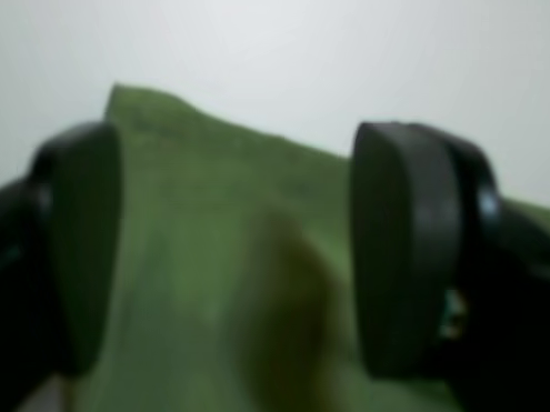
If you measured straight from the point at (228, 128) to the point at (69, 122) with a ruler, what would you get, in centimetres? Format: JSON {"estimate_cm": 4.1}
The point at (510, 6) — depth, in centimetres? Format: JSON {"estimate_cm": 16.9}
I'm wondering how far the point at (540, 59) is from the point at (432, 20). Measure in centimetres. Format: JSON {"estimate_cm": 3.2}
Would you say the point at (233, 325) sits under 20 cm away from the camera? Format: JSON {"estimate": true}
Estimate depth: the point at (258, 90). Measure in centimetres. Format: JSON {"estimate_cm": 15.9}
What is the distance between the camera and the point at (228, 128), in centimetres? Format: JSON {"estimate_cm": 15.7}
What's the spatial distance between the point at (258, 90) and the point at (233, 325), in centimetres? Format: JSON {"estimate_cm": 6.2}
